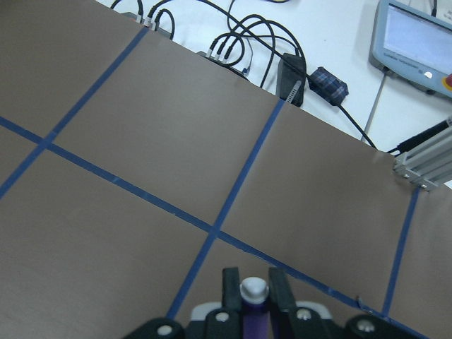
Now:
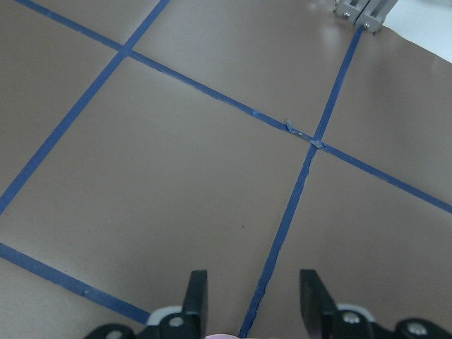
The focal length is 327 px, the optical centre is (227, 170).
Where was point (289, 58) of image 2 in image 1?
[357, 226]
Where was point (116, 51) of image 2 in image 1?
[207, 233]
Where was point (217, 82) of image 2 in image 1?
[296, 260]
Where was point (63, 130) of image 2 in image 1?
hidden
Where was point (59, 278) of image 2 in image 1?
out of view
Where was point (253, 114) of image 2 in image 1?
[329, 292]
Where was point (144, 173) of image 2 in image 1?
out of view
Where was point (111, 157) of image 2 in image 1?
out of view
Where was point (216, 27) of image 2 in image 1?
[291, 197]
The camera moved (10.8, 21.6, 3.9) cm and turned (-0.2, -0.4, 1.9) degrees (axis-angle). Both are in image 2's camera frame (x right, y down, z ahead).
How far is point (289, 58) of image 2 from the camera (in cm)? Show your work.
In image 1: (357, 226)
Lens distortion: small
With the camera's turn undone = (357, 226) rotated by (0.2, 0.4, -1.9) degrees = (361, 221)
Shift in y = 221 − 58 = 163 px
Pixels from centre = 221 − 170 = 51 px
Depth = (focal length × move down − pixels from centre × move ahead) ÷ shift = (327 × 21.6 − 51 × 3.9) ÷ 163 = (7063.2 − 198.9) ÷ 163 = 6864.3 ÷ 163 = 42.1 cm
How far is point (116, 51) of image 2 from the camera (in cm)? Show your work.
In image 1: (207, 233)
Lens distortion: small
With the camera's turn undone = (207, 233) rotated by (0.2, 0.4, -1.9) degrees = (211, 232)
Shift in y = 232 − 51 = 181 px
Pixels from centre = 232 − 170 = 62 px
Depth = (focal length × move down − pixels from centre × move ahead) ÷ shift = (327 × 21.6 − 62 × 3.9) ÷ 181 = (7063.2 − 241.8) ÷ 181 = 6821.4 ÷ 181 = 37.7 cm
